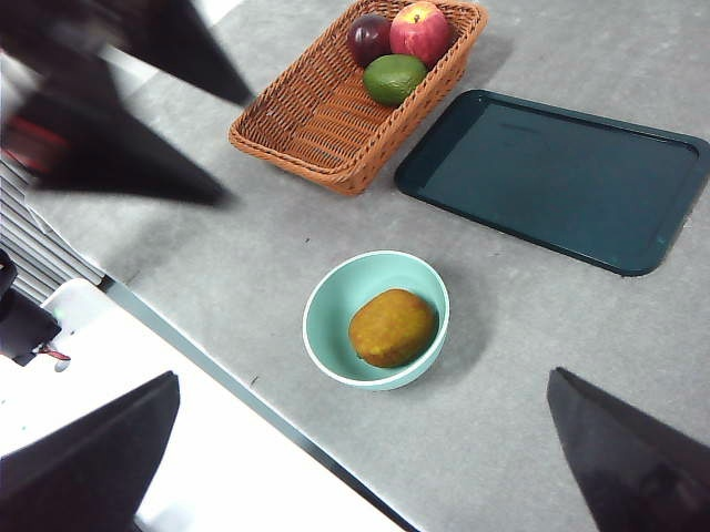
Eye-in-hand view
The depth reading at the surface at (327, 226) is fifty-four centimetres.
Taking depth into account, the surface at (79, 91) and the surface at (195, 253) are forty-one centimetres apart.
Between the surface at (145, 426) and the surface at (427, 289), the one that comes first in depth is the surface at (145, 426).
